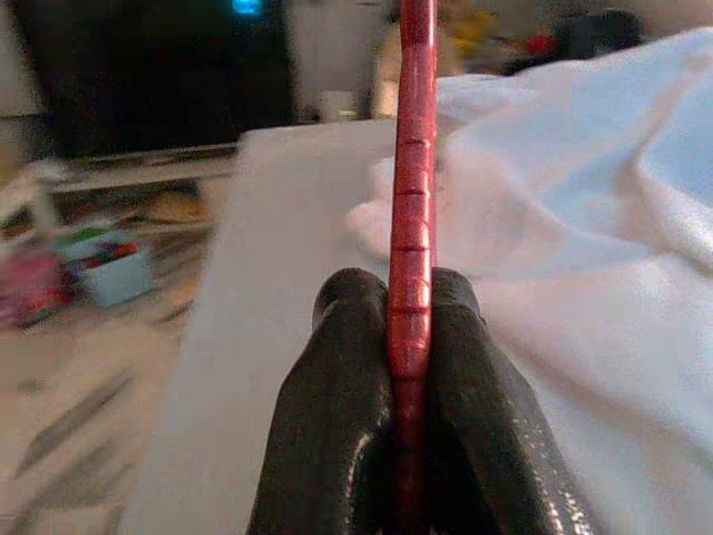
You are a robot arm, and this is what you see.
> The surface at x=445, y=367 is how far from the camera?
Around 0.062 meters.
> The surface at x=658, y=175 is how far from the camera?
Around 0.225 meters.
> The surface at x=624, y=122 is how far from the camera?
Around 0.222 meters.
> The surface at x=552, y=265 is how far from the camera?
Around 0.234 meters.
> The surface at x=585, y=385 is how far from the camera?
Around 0.169 meters.
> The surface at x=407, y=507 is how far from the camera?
Around 0.063 meters.
